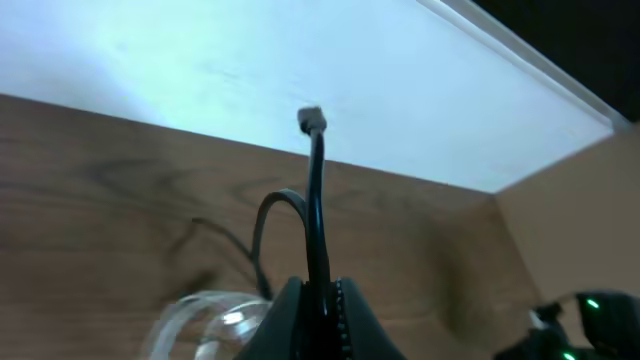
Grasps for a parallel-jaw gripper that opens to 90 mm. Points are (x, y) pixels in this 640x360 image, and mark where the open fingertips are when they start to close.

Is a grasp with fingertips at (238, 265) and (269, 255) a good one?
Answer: Yes

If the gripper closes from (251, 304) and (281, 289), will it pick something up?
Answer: No

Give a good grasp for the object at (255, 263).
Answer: [[245, 270], [267, 264]]

